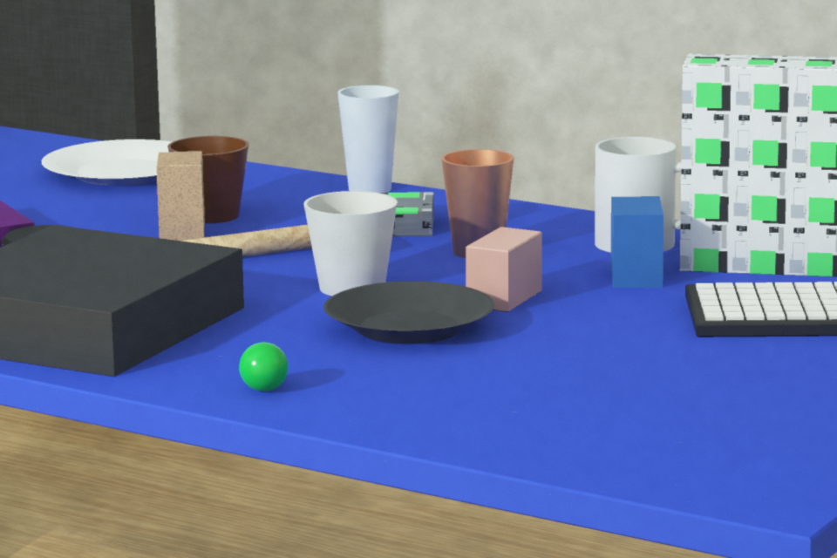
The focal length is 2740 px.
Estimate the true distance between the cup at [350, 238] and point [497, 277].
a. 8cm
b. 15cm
b
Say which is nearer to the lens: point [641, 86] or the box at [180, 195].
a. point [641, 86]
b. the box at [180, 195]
b
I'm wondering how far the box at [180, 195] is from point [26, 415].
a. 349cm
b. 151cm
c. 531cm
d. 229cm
b
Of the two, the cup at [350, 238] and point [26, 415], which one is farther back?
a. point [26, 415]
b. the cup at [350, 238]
a
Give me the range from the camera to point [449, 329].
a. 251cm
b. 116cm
a
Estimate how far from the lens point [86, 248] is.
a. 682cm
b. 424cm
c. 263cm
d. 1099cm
c
